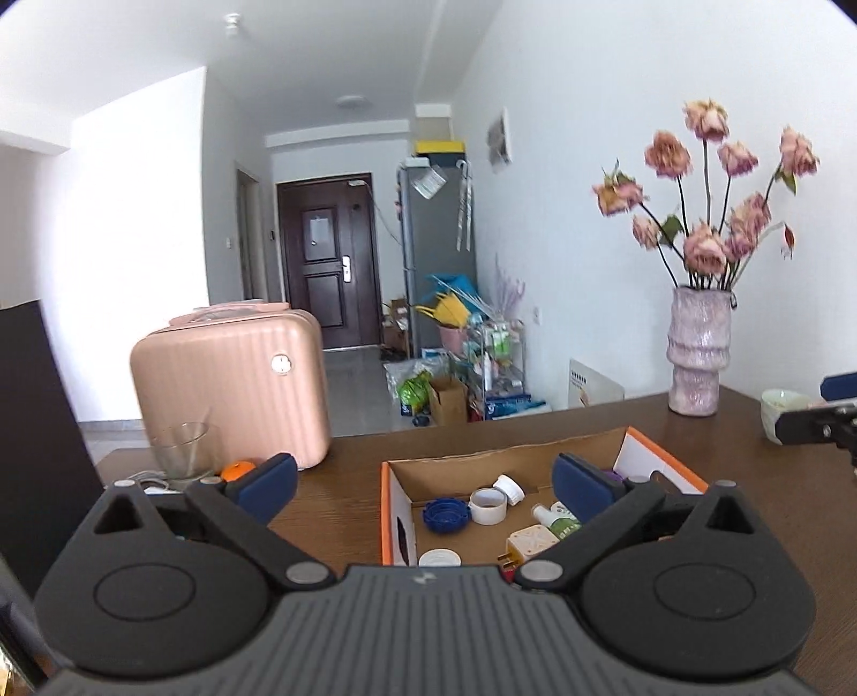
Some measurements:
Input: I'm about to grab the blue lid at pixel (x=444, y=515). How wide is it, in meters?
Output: 0.053 m
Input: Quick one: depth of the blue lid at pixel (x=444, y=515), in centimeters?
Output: About 42.7 cm.
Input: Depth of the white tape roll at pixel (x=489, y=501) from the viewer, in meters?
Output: 0.455 m.
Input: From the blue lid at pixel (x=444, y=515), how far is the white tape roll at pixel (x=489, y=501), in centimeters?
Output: About 6.2 cm.
